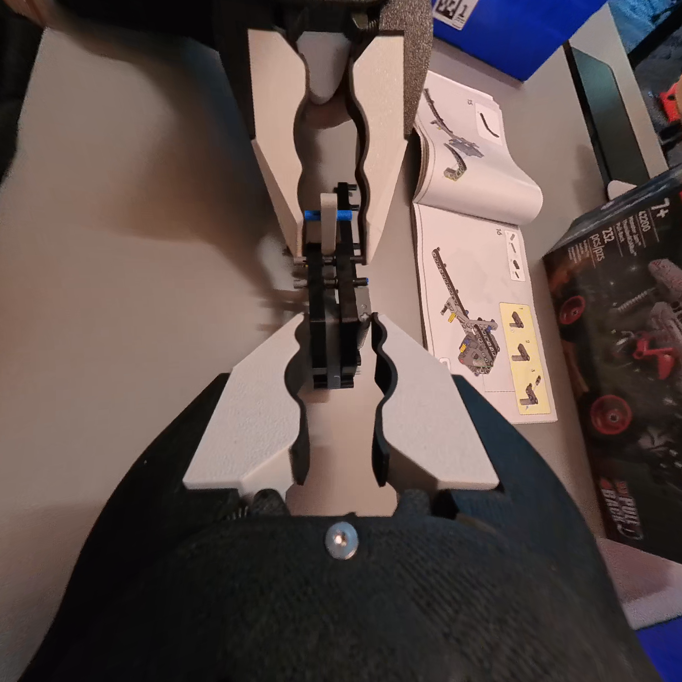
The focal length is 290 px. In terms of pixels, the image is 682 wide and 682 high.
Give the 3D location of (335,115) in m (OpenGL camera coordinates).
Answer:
(-0.004, 0.145, -0.184)

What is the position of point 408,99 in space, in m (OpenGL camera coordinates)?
(0.033, 0.119, -0.142)

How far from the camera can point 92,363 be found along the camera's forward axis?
159 mm

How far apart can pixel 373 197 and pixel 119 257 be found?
0.158 m

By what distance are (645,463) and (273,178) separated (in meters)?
0.325

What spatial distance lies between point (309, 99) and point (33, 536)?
10.88 inches

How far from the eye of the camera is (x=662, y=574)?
247 millimetres

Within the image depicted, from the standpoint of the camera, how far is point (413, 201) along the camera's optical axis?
0.848 feet

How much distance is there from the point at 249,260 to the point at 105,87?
0.511 feet

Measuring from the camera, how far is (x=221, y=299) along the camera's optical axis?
7.47 inches

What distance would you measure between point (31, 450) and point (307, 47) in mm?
251

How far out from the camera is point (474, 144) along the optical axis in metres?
0.298

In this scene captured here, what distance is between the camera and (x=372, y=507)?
187mm

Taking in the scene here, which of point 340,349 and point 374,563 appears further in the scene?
point 340,349

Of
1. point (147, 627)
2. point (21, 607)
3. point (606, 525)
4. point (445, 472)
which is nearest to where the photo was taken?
point (147, 627)

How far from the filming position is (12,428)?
14.3 centimetres

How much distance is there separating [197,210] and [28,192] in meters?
0.090

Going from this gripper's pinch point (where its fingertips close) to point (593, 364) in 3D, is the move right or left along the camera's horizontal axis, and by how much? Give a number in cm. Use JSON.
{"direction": "right", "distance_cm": 22.3}

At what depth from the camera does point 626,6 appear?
2.501 meters

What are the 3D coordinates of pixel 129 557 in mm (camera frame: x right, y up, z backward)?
(-37, -38, -51)

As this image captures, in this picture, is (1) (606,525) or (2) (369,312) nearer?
(2) (369,312)

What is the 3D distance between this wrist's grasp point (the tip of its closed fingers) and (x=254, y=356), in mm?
63

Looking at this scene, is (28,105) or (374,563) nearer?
(374,563)

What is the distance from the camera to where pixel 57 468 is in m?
0.144

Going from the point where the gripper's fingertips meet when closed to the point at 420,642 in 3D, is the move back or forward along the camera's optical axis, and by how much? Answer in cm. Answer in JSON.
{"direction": "back", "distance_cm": 11.3}

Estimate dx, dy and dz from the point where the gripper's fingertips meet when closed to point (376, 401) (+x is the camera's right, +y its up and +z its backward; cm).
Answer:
(2.6, -5.8, -5.4)

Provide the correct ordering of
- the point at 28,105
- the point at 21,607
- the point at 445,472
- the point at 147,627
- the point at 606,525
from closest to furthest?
1. the point at 147,627
2. the point at 445,472
3. the point at 21,607
4. the point at 28,105
5. the point at 606,525
